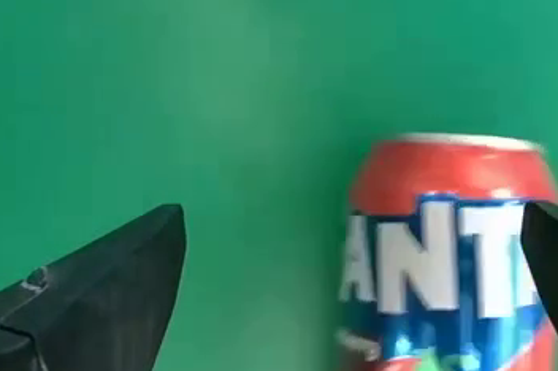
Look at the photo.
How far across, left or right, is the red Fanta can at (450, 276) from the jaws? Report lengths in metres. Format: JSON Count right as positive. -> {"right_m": 0.030}
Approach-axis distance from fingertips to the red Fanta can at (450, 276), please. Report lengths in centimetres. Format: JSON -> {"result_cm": 3.6}
